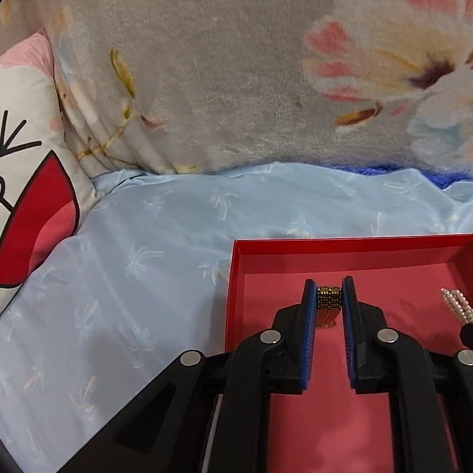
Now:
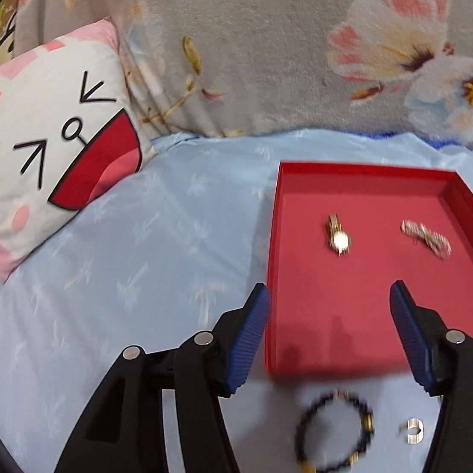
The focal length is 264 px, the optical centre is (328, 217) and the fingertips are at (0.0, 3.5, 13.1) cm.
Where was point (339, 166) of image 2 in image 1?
[314, 242]
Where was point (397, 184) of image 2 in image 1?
[397, 255]
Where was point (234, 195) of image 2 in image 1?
[182, 276]
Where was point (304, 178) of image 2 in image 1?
[267, 260]
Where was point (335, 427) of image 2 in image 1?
out of view
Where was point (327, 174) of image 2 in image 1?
[298, 253]
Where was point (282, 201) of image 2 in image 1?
[238, 293]
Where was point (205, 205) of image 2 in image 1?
[147, 293]
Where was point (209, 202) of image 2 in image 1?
[152, 288]
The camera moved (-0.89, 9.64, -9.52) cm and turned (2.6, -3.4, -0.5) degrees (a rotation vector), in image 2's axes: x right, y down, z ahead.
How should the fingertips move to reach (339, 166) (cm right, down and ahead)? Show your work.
Match in image 1: (314, 242)
Lens distortion: small
Without the rotation = (314, 242) rotated by (-2.6, 3.4, 0.5) degrees = (329, 254)
Disparity in y = 254 − 166 = 88 px
Pixels from centre = 254 − 217 = 37 px
Depth = (focal length × move down − pixels from centre × move ahead) ÷ disparity = (264 × 9.64 − 37 × (-9.52)) ÷ 88 = (2544.96 − (-352.24)) ÷ 88 = 2897.2 ÷ 88 = 32.9 cm
Right of the camera ≈ 1.4 cm
Down from the camera ≈ -6.5 cm
Offset = (right, down, depth) − fingertips = (1.4, -6.5, 32.9) − (0.0, 3.5, 13.1) = (1.4, -10.0, 19.8) cm
If I closed now, would that point be between the fingertips? no
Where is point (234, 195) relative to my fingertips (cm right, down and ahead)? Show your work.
Match in image 1: (182, 276)
Lens distortion: too large to triangulate
Estimated depth ≈ 31.9 cm
Right of the camera ≈ -12.0 cm
Down from the camera ≈ -2.8 cm
Offset = (right, down, depth) − fingertips = (-12.0, -2.8, 31.9) − (0.0, 3.5, 13.1) = (-12.0, -6.3, 18.8) cm
If I closed now, would that point be between the fingertips? no
